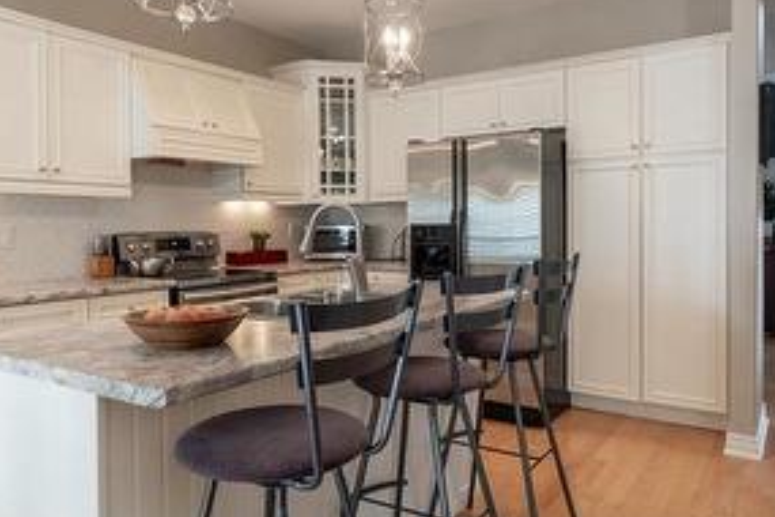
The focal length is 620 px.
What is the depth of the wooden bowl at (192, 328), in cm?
146.8
